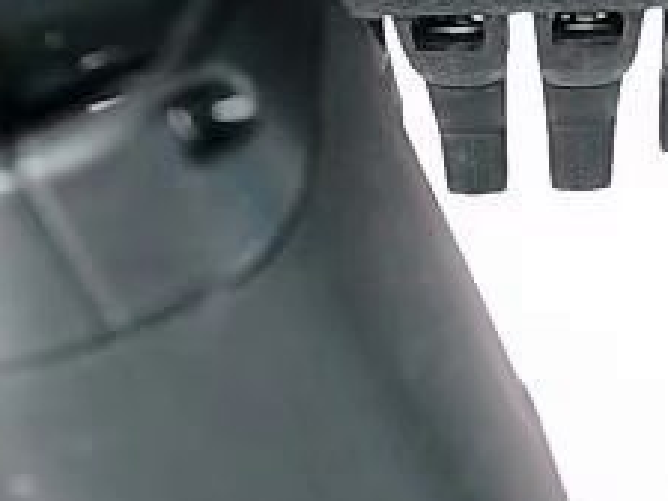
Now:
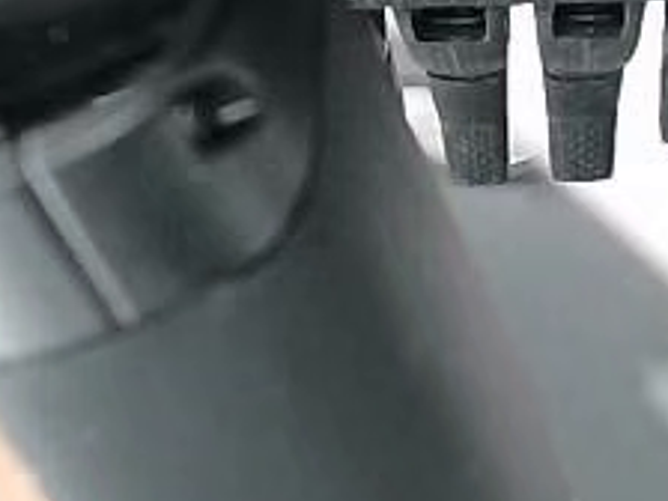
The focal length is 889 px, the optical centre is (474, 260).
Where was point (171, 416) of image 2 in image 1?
on the gripper
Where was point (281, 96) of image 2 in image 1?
on the gripper
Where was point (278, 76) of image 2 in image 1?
on the gripper
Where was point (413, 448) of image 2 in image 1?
on the gripper
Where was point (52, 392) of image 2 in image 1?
on the gripper
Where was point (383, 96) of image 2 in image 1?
on the gripper
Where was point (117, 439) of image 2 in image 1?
on the gripper
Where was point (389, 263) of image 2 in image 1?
on the gripper
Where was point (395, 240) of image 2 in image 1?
on the gripper
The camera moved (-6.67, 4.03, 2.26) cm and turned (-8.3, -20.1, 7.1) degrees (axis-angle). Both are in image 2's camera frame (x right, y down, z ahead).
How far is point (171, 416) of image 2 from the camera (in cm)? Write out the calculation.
Match in image 1: it moves with the camera, so can't triangulate
Depth ≈ 6.3 cm
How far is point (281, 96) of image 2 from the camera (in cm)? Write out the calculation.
Match in image 1: it moves with the camera, so can't triangulate
Depth ≈ 6.1 cm
